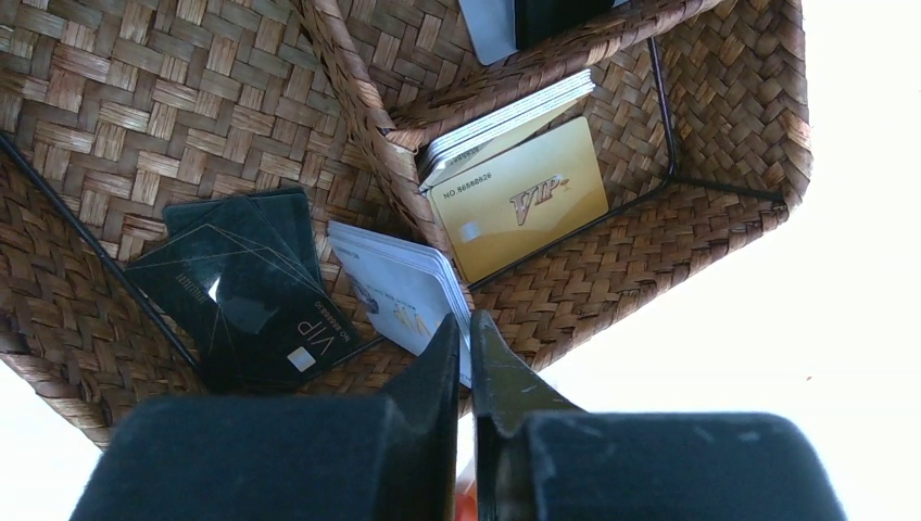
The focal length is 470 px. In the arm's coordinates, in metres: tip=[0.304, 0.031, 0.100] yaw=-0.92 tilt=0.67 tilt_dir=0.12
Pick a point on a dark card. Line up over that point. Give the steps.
Dark card: at (282, 205)
Going straight down, the gripper lands at: (464, 317)
Offset right in the picture ≈ -0.051 m
Offset up in the picture ≈ 0.027 m
Picture right, in the arm's axes = (cos(yaw), sin(yaw)) = (cos(-0.92), sin(-0.92)) = (0.606, -0.796)
Picture up, in the arm's axes = (-sin(yaw), cos(yaw)) = (0.796, 0.606)
Move = offset right × picture right + offset up × picture up = -0.051 × (0.606, -0.796) + 0.027 × (0.796, 0.606) = (-0.009, 0.057) m
New position = tip + move = (0.304, 0.031) + (-0.009, 0.057) = (0.295, 0.088) m
Length of the move = √((-0.009)² + 0.057²) = 0.058 m
Lined up before moving (within 0.02 m)? 0.058 ≥ 0.02, so no
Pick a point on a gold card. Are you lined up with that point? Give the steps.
Gold card: at (526, 195)
Going straight down, the gripper lands at: (464, 317)
Offset right in the picture ≈ 0.062 m
Offset up in the picture ≈ 0.024 m
Picture right, in the arm's axes = (cos(yaw), sin(yaw)) = (cos(-0.92), sin(-0.92)) = (0.606, -0.796)
Picture up, in the arm's axes = (-sin(yaw), cos(yaw)) = (0.796, 0.606)
Move = offset right × picture right + offset up × picture up = 0.062 × (0.606, -0.796) + 0.024 × (0.796, 0.606) = (0.057, -0.035) m
New position = tip + move = (0.304, 0.031) + (0.057, -0.035) = (0.361, -0.004) m
Length of the move = √(0.057² + (-0.035)²) = 0.067 m
Lined up (within 0.02 m)? 0.067 ≥ 0.02, so no
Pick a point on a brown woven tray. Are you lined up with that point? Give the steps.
Brown woven tray: at (174, 103)
Going straight down, the gripper lands at: (464, 317)
Offset right in the picture ≈ -0.086 m
Offset up in the picture ≈ 0.068 m
Picture right, in the arm's axes = (cos(yaw), sin(yaw)) = (cos(-0.92), sin(-0.92)) = (0.606, -0.796)
Picture up, in the arm's axes = (-sin(yaw), cos(yaw)) = (0.796, 0.606)
Move = offset right × picture right + offset up × picture up = -0.086 × (0.606, -0.796) + 0.068 × (0.796, 0.606) = (0.002, 0.110) m
New position = tip + move = (0.304, 0.031) + (0.002, 0.110) = (0.306, 0.141) m
Length of the move = √(0.002² + 0.110²) = 0.110 m
Lined up (within 0.02 m)? 0.110 ≥ 0.02, so no
